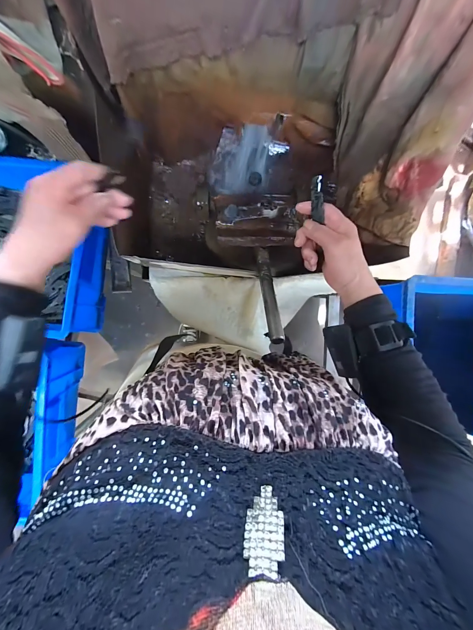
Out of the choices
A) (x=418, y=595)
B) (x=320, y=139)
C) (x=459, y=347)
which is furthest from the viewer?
(x=459, y=347)

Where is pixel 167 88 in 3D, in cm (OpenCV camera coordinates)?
(-9.2, -30.0, 34.7)

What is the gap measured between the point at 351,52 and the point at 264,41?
0.10m

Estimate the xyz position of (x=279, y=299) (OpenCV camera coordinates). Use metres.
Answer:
(0.096, -0.035, 0.581)

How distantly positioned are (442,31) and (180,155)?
41.9cm

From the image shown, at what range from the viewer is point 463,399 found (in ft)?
2.34

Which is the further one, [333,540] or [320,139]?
[320,139]

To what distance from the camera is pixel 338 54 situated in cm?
31.0

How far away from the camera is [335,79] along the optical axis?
1.104 ft

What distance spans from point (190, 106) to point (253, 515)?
498mm

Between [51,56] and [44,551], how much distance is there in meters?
0.47

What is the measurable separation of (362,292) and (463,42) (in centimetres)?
30.5

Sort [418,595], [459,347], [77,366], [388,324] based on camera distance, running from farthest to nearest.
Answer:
[459,347]
[77,366]
[388,324]
[418,595]

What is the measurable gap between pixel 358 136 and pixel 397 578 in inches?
19.96

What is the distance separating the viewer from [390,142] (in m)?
0.42

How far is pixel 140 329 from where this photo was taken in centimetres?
121.8

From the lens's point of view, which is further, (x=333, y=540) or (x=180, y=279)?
(x=180, y=279)

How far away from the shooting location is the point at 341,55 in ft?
1.02

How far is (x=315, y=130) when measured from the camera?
42.5cm

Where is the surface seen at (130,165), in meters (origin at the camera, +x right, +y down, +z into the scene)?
(-0.200, -0.282, 0.492)

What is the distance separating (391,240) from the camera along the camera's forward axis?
43.1cm

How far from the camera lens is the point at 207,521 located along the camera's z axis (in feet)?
0.50
